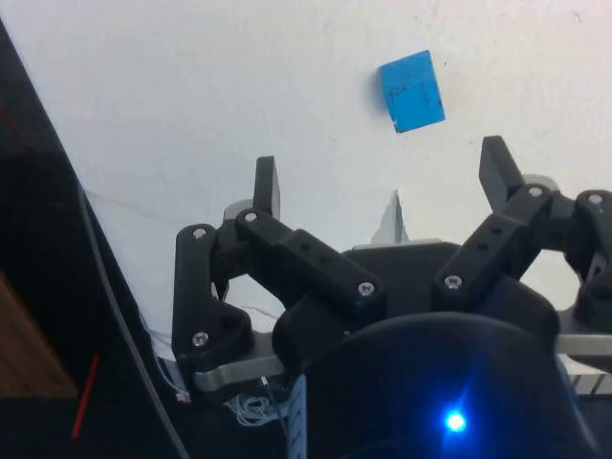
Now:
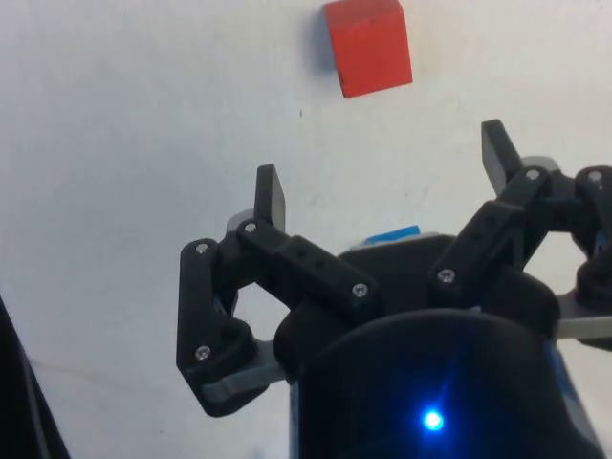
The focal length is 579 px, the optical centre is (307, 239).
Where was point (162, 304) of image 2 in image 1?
[195, 139]
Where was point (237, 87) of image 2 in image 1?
out of view
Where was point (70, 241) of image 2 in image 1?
[108, 74]
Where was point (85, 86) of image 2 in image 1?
out of view
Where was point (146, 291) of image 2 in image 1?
[180, 125]
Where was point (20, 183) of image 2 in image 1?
[60, 15]
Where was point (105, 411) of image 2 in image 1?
[156, 246]
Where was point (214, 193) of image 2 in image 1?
[232, 20]
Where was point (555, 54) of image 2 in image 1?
out of view
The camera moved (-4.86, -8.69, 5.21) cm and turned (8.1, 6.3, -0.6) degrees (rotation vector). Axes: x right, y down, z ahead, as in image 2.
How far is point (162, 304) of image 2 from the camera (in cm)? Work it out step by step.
Match in image 1: (195, 139)
Lens distortion: small
With the camera's turn undone = (195, 139) rotated by (-8.1, -6.3, 0.6) degrees = (130, 219)
Shift in y = 219 - 304 = -85 px
Pixels from centre = 219 - 239 = -20 px
Depth = (focal length · move down - pixels from centre · move ahead) / shift = (579 · (-8.69) - (-20) · 5.21) / (-85) = (-5031.51 - (-104.2)) / (-85) = -4927.31 / (-85) = 58.0 cm
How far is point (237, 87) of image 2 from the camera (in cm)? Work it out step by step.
Match in image 1: out of view, so can't triangulate
Depth by eye ≈ 44.6 cm
